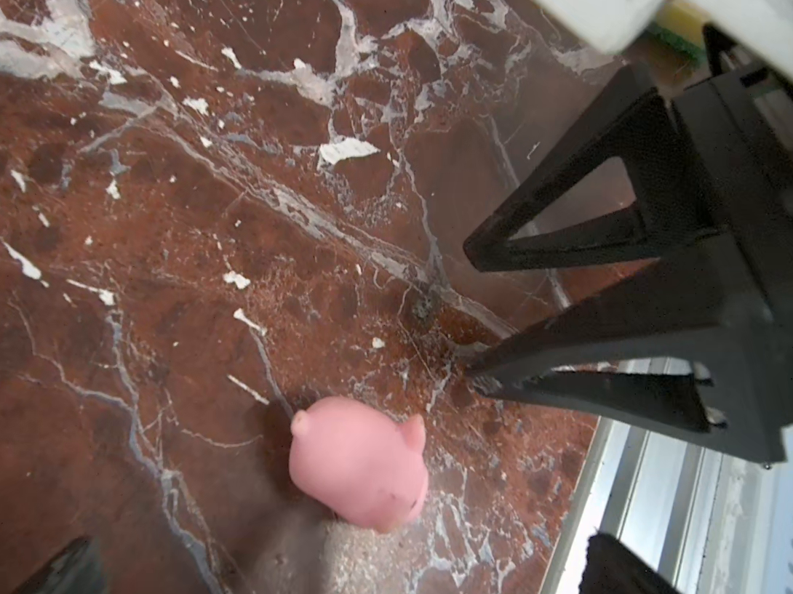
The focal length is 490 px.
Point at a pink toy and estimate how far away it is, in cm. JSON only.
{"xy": [357, 456], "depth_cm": 13.9}
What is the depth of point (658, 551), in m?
0.196
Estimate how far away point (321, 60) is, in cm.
21.8
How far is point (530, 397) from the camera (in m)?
0.156
